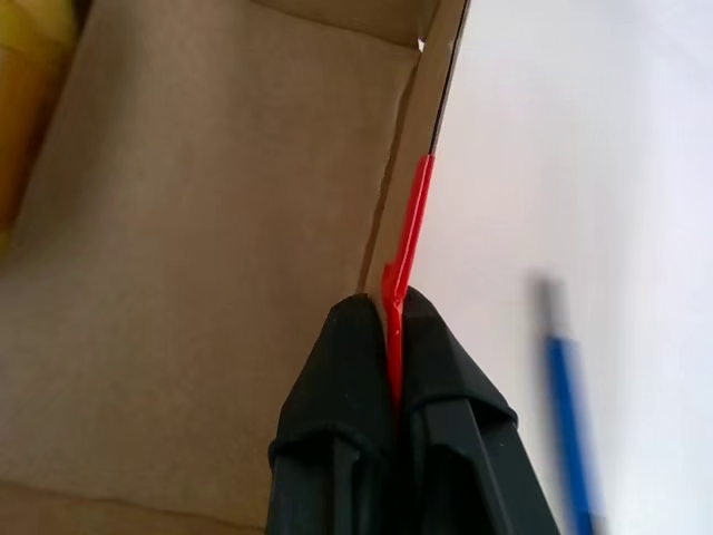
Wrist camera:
1. Please tell me the depth of point x=179, y=435 as seen from the camera.
A: 10.7 centimeters B: 16.6 centimeters
B: 16.6 centimeters
2. Of the two, point x=552, y=344 and point x=145, y=437, which one is farther back?
A: point x=552, y=344 B: point x=145, y=437
A: point x=552, y=344
3. point x=173, y=113 further from lens than point x=124, y=508
A: Yes B: No
A: Yes
4. Estimate how far from the lens point x=274, y=246 is.
A: 18.3 centimeters B: 9.4 centimeters C: 4.8 centimeters D: 35.8 centimeters
A: 18.3 centimeters
5. 39 centimeters — is point x=388, y=28 closer than that to the camera?
A: No B: Yes
B: Yes
